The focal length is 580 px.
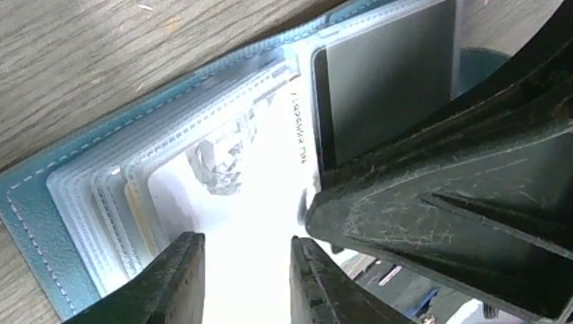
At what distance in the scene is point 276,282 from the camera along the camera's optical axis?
19.9cm

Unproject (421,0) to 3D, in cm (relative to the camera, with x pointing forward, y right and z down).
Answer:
(19.1, 4.4, -5.3)

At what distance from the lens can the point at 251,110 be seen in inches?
6.06

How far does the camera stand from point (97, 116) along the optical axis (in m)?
0.14

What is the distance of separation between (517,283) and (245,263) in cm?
8.4

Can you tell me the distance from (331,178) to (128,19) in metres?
0.08

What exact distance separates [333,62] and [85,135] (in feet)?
0.25

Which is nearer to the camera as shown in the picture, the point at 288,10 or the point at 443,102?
the point at 288,10

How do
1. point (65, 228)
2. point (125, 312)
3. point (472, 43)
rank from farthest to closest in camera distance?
point (472, 43), point (65, 228), point (125, 312)

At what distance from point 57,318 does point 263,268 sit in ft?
0.22

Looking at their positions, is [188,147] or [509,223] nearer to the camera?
[188,147]

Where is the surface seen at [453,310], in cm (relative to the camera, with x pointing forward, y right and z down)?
(34.6, 9.9, 8.8)

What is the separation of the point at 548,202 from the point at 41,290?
0.470 feet

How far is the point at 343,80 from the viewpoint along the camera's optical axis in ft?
0.58

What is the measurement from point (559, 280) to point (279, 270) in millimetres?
85

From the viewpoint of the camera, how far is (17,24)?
0.373 ft

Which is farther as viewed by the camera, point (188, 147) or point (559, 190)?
point (559, 190)

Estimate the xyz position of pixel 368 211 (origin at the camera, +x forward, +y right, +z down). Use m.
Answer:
(0.174, 0.024, 0.015)

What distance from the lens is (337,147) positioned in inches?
7.36

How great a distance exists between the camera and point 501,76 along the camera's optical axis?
0.593 ft

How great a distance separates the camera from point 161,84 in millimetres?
145

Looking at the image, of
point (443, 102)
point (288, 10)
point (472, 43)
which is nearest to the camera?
point (288, 10)

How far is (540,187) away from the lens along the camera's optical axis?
169mm
